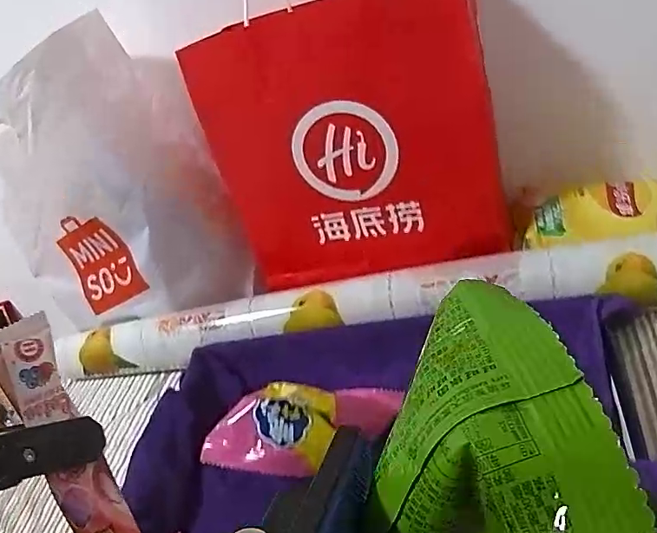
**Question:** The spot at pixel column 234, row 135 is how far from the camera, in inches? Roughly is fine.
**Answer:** 17 in

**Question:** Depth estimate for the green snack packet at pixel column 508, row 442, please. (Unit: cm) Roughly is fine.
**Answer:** 7 cm

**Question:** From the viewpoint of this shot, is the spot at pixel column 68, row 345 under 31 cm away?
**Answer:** no

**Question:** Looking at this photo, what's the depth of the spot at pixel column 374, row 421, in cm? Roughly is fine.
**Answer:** 34 cm

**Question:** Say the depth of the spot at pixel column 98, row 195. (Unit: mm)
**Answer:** 442 mm

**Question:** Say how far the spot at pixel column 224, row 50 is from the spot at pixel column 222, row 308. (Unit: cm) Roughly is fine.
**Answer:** 21 cm

